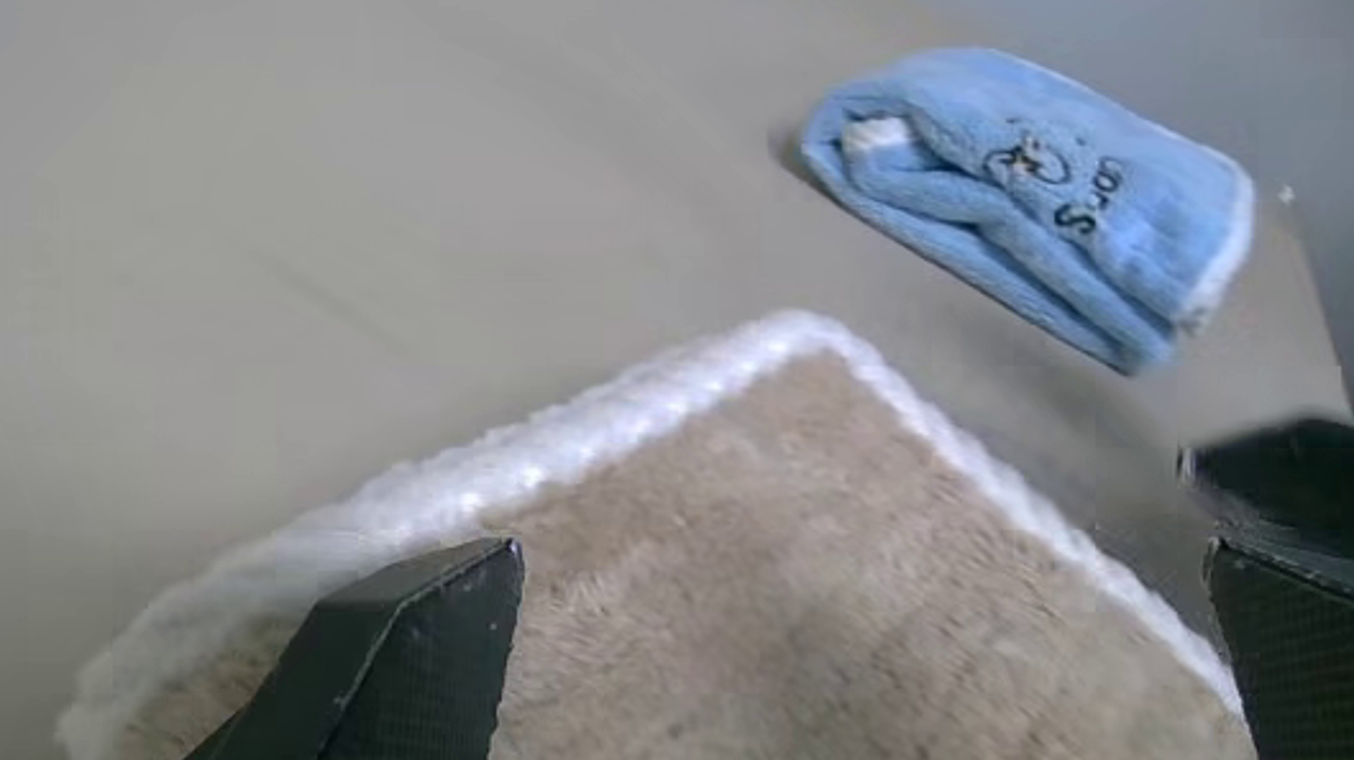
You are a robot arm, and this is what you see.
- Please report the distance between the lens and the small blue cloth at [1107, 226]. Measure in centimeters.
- 33.4 centimeters
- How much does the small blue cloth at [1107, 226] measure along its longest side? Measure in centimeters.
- 14.7 centimeters
